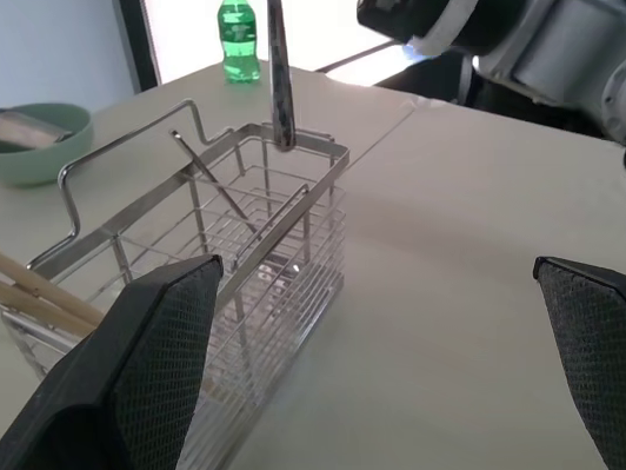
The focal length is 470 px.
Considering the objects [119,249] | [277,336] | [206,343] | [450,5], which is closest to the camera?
[206,343]

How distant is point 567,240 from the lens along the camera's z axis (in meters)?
0.44

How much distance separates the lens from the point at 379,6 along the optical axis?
20.6cm

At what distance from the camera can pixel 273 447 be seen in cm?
28.9

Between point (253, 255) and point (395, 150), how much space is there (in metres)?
0.41

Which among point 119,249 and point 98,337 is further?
point 119,249

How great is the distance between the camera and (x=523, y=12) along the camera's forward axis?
204 millimetres

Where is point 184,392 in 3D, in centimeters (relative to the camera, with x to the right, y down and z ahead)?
(-2.2, 2.7, 8.0)

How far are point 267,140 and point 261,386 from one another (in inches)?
6.69

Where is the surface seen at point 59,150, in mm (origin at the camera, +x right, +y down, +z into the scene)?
(-269, -90, 507)

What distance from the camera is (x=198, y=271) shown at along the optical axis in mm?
89

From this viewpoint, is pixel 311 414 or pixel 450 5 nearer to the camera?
pixel 450 5

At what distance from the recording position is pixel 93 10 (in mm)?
846

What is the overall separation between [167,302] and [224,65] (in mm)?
764

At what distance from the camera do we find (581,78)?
21.3 cm

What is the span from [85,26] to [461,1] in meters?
0.84

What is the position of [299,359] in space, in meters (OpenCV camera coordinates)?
(-0.010, 0.091, 0.340)

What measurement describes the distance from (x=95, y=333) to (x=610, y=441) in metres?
0.08

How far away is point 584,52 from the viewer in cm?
20.5

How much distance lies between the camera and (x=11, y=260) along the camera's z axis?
0.20m

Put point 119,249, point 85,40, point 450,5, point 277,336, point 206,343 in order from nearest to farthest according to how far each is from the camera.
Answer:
point 206,343 < point 450,5 < point 119,249 < point 277,336 < point 85,40

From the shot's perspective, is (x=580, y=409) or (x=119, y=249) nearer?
(x=580, y=409)

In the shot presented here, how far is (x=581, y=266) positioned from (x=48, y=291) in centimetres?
20.9
